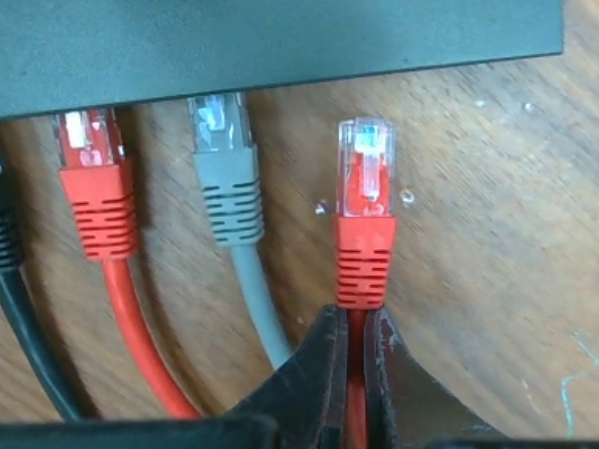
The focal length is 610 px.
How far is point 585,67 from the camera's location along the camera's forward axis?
14.1 centimetres

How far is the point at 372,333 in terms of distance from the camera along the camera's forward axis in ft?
0.399

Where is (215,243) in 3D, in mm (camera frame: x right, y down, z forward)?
(-21, 5, 156)

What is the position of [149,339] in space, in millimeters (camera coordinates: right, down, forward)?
(-37, 29, 156)

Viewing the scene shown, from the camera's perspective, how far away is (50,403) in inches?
6.66

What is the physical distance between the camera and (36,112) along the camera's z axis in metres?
0.126

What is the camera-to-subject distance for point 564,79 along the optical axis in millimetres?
142

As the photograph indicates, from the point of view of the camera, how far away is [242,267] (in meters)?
0.147

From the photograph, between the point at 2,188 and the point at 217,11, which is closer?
the point at 217,11

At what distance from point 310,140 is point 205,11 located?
41 millimetres

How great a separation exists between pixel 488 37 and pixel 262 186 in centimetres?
6.3

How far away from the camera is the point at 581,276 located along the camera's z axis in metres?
0.154

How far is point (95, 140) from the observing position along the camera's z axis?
0.449 ft

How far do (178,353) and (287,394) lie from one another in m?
0.080

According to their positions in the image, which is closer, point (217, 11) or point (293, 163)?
point (217, 11)

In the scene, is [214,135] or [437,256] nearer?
[214,135]

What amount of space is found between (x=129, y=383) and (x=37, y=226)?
0.047m

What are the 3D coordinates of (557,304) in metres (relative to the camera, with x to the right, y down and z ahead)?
(0.069, 0.021, 0.156)

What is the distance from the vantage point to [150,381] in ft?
0.518

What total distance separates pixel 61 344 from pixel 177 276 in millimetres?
37

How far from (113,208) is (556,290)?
0.113 meters
